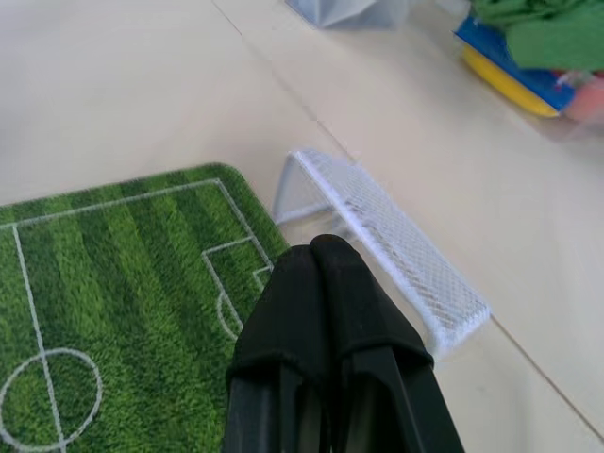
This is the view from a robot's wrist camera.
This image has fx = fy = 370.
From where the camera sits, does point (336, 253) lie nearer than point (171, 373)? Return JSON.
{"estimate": true}
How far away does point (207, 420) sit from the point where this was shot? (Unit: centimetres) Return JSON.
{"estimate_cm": 14.6}
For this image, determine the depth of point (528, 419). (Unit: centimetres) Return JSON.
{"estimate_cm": 18.2}
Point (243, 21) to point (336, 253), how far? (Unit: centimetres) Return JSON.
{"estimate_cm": 40.4}
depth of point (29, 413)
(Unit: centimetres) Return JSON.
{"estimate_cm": 13.5}
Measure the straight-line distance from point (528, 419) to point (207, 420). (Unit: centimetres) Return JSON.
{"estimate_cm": 15.5}
